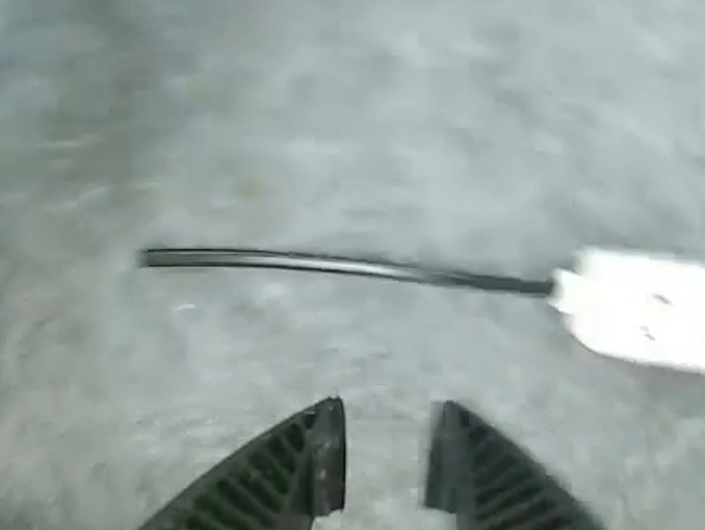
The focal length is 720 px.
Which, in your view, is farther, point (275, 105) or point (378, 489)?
point (378, 489)

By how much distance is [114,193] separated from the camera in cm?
22.5

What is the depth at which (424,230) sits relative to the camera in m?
0.224

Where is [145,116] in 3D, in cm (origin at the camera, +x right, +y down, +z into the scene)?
(-5.9, -4.3, 21.8)

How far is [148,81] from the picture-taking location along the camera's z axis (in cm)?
21.5

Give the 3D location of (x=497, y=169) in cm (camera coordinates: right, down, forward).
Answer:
(4.4, -2.9, 21.8)

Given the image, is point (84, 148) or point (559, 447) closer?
point (84, 148)

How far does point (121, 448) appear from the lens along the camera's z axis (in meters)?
0.250

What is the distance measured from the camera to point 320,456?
0.359 ft

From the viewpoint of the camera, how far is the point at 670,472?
0.245 m

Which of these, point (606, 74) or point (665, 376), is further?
point (665, 376)

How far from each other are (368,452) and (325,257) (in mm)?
71

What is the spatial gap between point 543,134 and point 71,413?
6.97 inches

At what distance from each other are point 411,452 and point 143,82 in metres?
0.144

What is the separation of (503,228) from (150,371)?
0.123 m

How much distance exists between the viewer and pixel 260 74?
0.699 ft

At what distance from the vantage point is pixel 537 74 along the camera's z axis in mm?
210

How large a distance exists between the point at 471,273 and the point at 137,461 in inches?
5.16

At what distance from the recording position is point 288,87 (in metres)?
0.214

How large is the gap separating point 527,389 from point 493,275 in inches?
1.67

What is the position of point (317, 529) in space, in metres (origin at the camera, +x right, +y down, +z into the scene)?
(-0.013, 0.095, 0.257)
